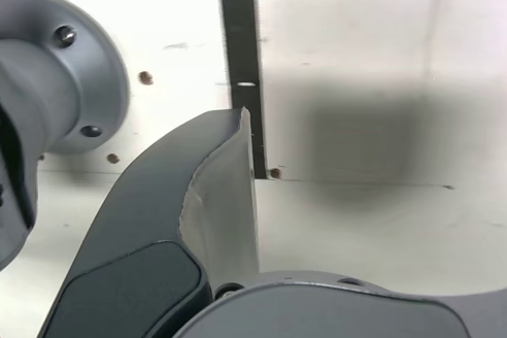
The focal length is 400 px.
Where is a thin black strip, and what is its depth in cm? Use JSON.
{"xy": [239, 46], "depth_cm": 23.0}
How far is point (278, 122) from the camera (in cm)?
25.0
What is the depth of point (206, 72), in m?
0.24
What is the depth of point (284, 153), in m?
0.26
